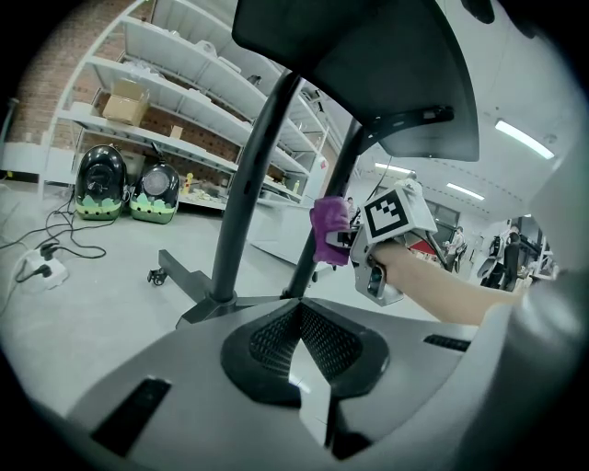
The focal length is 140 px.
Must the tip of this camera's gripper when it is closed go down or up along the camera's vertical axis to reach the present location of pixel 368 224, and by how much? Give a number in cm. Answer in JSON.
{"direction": "up", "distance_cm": 6.4}

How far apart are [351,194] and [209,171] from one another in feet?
17.249

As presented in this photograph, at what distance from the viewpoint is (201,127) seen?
1261 mm

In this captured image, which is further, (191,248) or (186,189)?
(186,189)

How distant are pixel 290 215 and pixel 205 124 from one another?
161.5 cm

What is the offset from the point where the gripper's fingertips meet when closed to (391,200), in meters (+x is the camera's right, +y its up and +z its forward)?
(0.114, 0.095, 0.046)

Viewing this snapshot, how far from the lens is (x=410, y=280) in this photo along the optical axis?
0.470 feet

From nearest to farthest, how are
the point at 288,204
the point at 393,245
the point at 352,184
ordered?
the point at 393,245 → the point at 288,204 → the point at 352,184

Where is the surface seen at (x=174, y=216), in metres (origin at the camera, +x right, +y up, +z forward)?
(-1.057, 0.135, 0.973)

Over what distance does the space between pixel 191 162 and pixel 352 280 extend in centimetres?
216.9

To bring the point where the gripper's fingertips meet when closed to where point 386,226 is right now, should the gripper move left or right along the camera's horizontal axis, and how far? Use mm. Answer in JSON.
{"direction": "right", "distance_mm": 105}

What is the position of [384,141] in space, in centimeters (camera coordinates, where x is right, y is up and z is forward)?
(23.3, 24.2, 29.4)

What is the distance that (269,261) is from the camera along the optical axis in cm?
86.4

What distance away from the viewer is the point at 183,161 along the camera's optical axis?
1.289 meters

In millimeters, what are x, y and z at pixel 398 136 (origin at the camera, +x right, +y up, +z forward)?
(245, 230, 248)

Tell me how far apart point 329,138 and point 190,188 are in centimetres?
353.3

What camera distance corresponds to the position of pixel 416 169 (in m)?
3.299

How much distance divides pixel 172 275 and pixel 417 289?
21.09 inches

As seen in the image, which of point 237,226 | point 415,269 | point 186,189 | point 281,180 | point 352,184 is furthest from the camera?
point 352,184

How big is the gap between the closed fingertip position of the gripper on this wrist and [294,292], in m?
0.280

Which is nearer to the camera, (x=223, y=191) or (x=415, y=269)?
(x=415, y=269)

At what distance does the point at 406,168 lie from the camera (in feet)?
11.406

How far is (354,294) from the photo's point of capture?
80.0 cm

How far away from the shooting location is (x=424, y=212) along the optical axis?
148mm

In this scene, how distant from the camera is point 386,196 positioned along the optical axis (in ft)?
0.532

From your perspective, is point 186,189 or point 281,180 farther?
point 281,180

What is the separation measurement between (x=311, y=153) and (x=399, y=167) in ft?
9.301
